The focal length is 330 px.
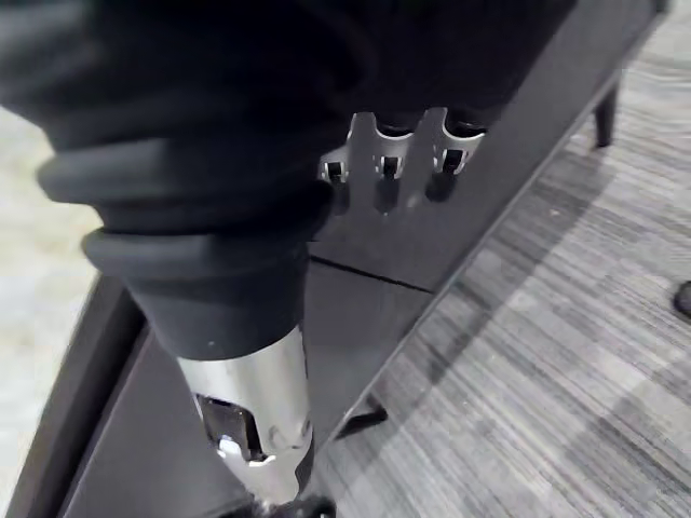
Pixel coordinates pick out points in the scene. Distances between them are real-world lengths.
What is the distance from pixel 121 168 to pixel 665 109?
0.835 metres

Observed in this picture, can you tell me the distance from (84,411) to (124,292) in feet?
0.307

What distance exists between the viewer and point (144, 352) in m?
0.215

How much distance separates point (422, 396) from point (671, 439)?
1.321 feet

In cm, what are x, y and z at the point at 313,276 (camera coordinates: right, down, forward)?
(-2.2, 0.5, 28.9)

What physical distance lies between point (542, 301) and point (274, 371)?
684 mm

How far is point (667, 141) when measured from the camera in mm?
548

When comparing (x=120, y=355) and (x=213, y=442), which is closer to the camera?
(x=213, y=442)

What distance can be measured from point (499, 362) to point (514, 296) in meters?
0.134

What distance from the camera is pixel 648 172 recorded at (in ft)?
1.829

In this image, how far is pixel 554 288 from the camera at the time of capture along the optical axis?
613 millimetres

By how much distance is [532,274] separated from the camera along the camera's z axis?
2.102ft

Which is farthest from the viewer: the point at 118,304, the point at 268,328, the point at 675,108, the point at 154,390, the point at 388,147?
the point at 675,108

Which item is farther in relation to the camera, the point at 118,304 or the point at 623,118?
the point at 623,118

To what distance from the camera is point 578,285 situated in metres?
0.589

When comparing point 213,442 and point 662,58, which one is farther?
point 662,58

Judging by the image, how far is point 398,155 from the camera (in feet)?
0.513

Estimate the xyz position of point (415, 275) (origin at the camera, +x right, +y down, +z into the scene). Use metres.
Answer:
(0.096, 0.006, 0.406)

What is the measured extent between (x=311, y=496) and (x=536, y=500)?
21.93 inches

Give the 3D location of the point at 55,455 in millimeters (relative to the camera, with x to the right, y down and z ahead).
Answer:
(-188, 123, 213)

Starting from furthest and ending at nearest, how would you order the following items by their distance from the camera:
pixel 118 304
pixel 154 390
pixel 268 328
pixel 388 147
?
pixel 154 390 > pixel 118 304 > pixel 388 147 > pixel 268 328

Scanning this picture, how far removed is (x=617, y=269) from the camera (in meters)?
0.560

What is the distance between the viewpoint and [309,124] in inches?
1.99
